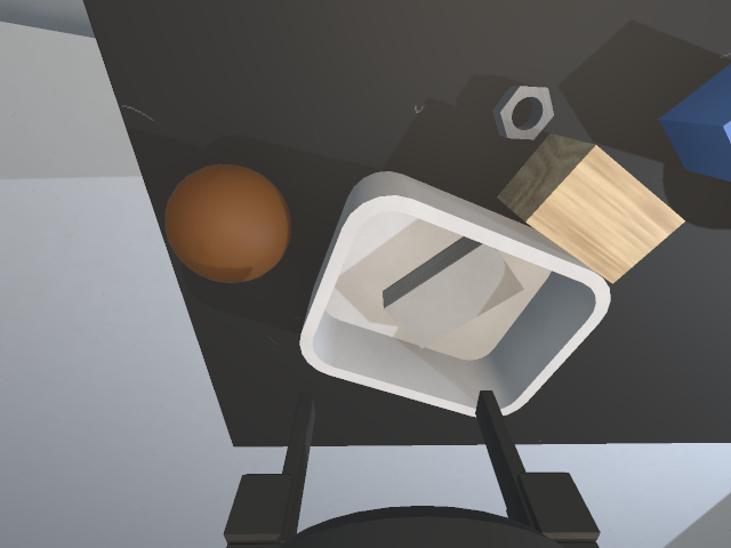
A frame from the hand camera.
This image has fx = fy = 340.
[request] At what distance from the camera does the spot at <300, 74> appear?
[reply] 187 millimeters
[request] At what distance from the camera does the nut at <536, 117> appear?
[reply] 190 millimeters
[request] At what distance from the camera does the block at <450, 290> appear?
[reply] 224 millimeters
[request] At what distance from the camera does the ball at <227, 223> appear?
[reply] 163 millimeters
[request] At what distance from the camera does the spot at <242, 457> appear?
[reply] 1530 millimeters
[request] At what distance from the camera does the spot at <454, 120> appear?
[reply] 198 millimeters
